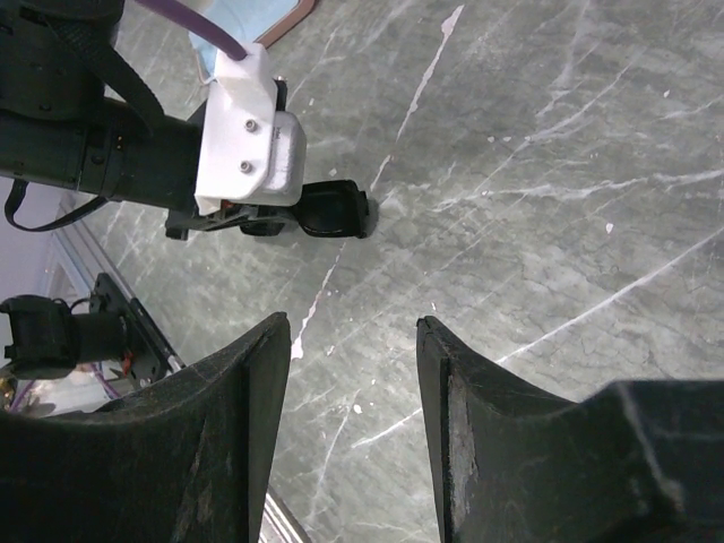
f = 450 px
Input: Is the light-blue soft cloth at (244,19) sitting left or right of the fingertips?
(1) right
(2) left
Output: (2) left
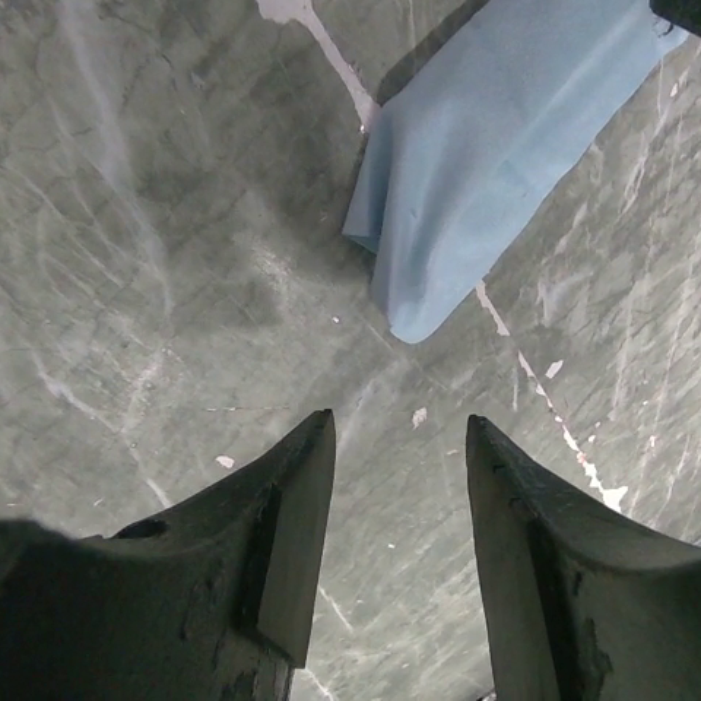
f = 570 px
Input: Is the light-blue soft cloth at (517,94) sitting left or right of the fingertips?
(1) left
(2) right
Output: (2) right
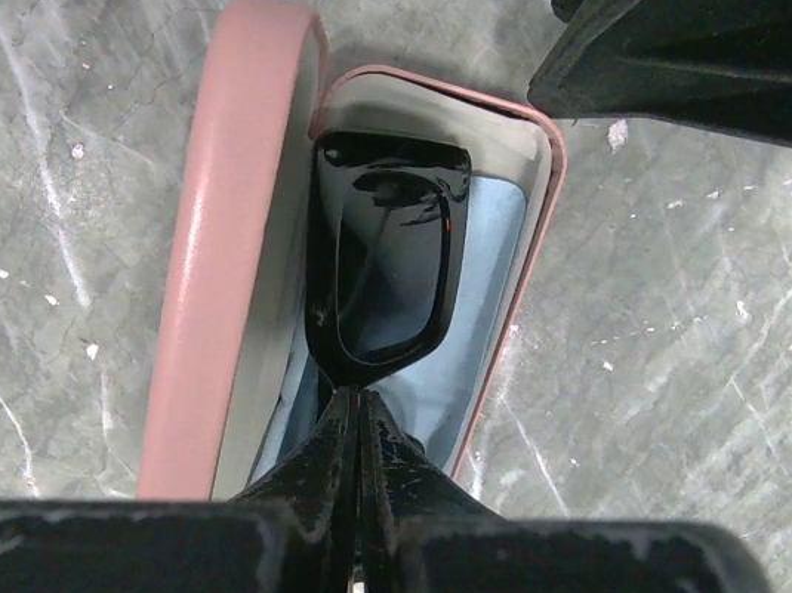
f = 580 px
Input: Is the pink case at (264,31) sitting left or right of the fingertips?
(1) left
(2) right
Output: (1) left
